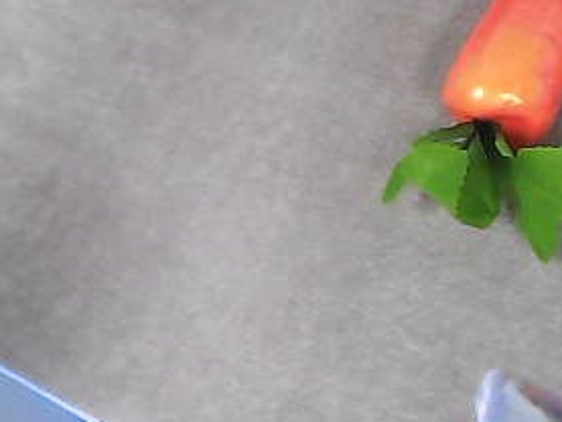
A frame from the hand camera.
<question>What distance separates the point at (x=550, y=177) from the camera (cm)?</question>
<answer>About 31.3 cm from the camera.</answer>
<question>What's the range from the camera to the point at (x=88, y=305) (cm)?</question>
<answer>About 39.0 cm.</answer>
<question>Please determine how far apart the point at (x=502, y=214) and the carrot at pixel (x=544, y=1) are. Use cm.</question>
<answer>Just about 7.9 cm.</answer>
<question>Range to the point at (x=380, y=205) (cm)?</question>
<answer>Close to 36.7 cm.</answer>
